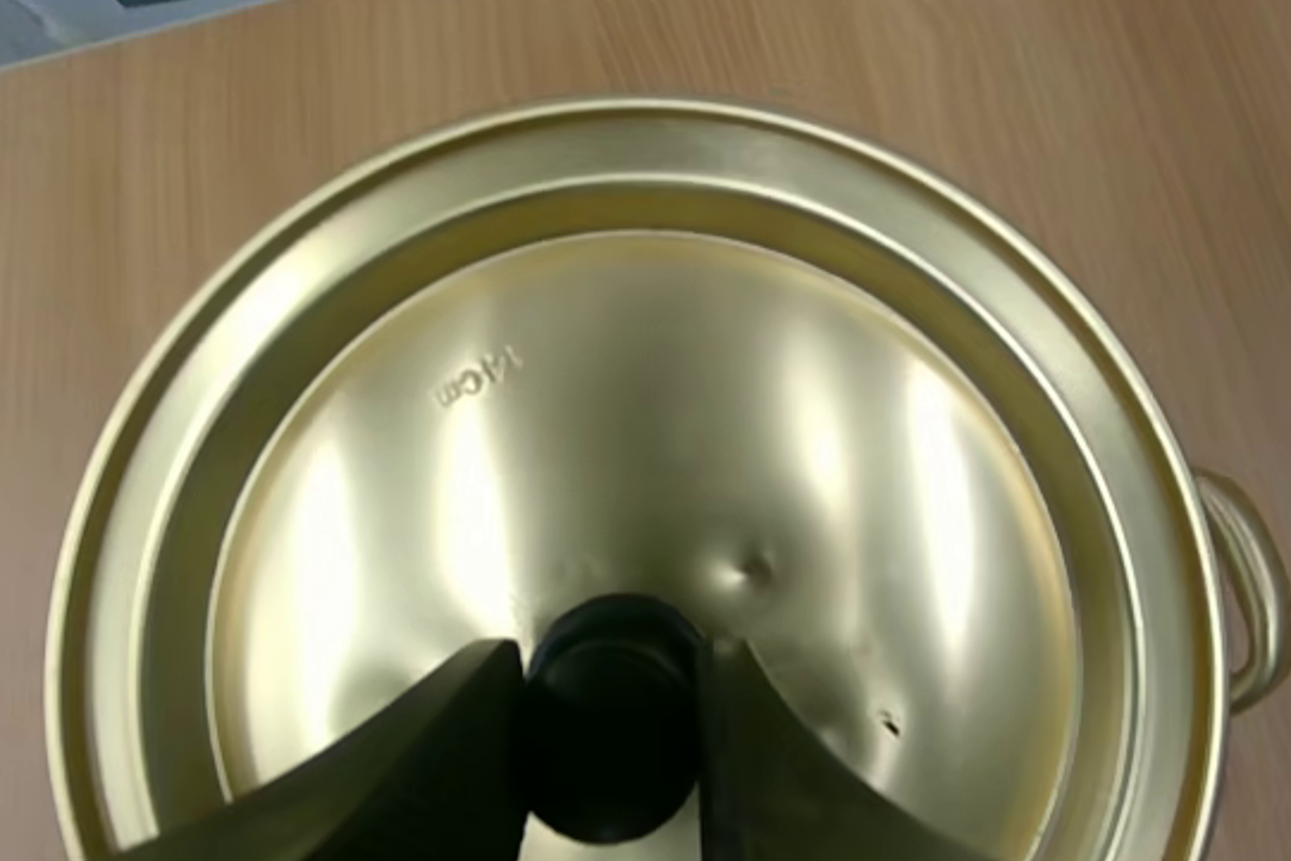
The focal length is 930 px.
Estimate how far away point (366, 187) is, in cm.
14.9
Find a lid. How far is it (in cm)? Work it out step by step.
Pixel: (702, 356)
Edges: (101, 450), (1207, 566)
Span in pixels = √((1207 - 101)² + (566 - 450)²) = 1112 px
Real span ≈ 16.9 cm
Distance = focal length · real span / span in pixels = 930 · 16.9 / 1112 = 14.1 cm
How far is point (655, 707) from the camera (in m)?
0.120
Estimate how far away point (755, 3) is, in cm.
32.5
